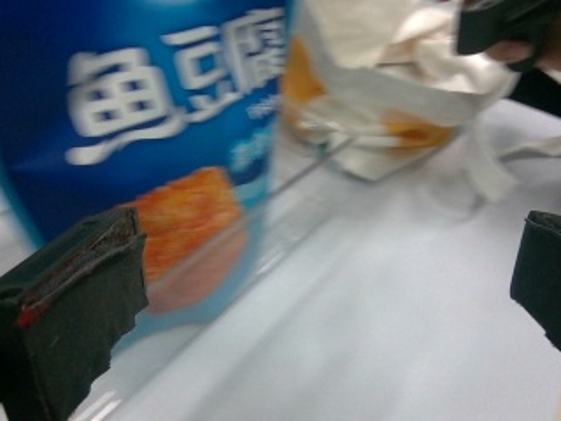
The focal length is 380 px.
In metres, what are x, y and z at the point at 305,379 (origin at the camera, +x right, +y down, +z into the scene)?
(0.015, 0.098, 0.220)

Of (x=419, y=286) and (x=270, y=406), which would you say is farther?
(x=419, y=286)

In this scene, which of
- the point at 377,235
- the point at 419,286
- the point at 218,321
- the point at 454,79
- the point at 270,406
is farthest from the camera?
the point at 454,79

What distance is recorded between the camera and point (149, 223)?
171 millimetres

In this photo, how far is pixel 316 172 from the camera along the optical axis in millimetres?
358

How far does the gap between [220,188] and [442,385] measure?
0.175 metres

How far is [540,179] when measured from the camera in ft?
1.252

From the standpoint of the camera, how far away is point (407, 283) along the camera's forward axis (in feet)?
0.903

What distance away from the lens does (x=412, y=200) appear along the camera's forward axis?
0.341 meters

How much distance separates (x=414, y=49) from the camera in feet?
1.630

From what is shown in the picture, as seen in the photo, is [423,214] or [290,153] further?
[290,153]

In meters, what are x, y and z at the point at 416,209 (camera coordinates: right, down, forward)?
(0.121, -0.001, 0.334)

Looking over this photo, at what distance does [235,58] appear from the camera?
17.5 cm

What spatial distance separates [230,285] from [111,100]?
6.04 inches

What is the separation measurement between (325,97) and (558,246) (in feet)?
0.955

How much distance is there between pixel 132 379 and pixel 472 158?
0.276 m

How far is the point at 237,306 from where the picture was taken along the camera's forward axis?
0.823ft
